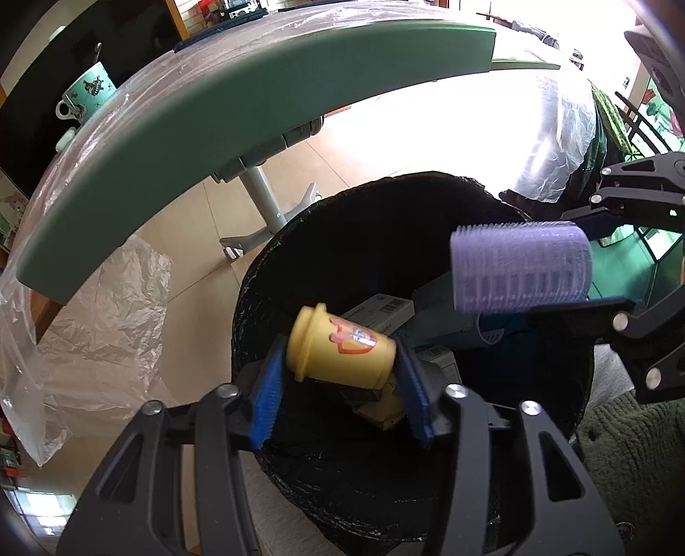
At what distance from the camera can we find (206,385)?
77.9 centimetres

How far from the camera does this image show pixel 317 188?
997 mm

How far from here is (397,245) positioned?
224 mm

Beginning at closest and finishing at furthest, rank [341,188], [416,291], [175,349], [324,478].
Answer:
[324,478], [416,291], [175,349], [341,188]

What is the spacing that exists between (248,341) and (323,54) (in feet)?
0.503

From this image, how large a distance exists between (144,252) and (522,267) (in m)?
0.589

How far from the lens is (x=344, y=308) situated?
0.875ft

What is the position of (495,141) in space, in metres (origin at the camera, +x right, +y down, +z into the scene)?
(0.861, -0.769, 1.130)

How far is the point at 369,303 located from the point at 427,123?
139.7 centimetres

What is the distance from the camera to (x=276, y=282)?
170 mm

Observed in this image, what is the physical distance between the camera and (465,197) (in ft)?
0.556

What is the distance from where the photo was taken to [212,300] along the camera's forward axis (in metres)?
0.911

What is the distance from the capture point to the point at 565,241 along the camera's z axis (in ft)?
0.278

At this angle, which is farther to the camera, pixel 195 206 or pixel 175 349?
pixel 195 206

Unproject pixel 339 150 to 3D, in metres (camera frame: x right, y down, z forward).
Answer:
(-0.005, -0.638, 1.190)

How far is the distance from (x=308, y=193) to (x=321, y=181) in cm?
23.4

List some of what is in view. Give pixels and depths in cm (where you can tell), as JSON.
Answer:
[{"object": "teal mug", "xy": [86, 92]}, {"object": "small yellow lidded cup", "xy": [341, 351], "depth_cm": 9.9}, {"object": "open black-lined trash bin", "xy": [257, 300], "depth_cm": 15.7}]

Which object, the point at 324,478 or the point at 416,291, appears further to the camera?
the point at 416,291
